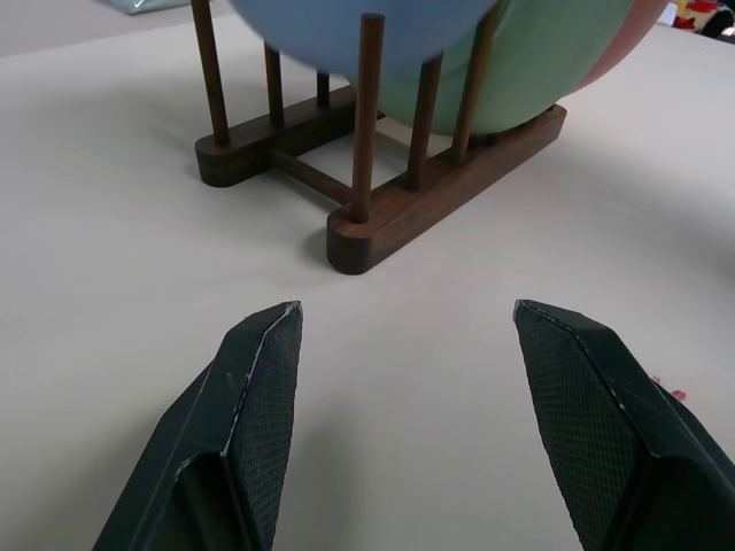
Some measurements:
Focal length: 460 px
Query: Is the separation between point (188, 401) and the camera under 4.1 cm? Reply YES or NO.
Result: NO
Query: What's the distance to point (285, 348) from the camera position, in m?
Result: 0.09 m
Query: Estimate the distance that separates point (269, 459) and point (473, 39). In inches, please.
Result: 7 in
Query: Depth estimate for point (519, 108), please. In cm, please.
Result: 22 cm
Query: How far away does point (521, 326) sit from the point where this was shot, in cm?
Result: 10 cm
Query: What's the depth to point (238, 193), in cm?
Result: 23 cm
